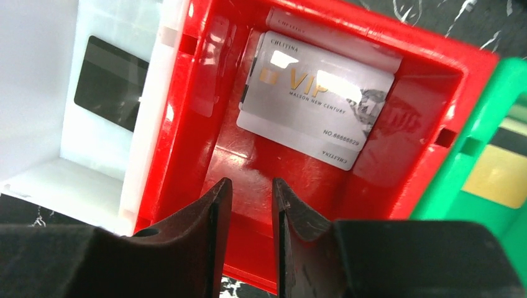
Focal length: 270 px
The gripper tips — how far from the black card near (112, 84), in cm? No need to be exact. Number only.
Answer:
13
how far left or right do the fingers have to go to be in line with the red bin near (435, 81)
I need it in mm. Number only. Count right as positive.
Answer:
87
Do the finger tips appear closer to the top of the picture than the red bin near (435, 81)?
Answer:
No
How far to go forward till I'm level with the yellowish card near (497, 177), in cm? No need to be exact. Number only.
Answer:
2
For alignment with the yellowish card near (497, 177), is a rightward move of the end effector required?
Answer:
Yes
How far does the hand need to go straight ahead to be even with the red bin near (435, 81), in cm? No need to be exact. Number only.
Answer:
2
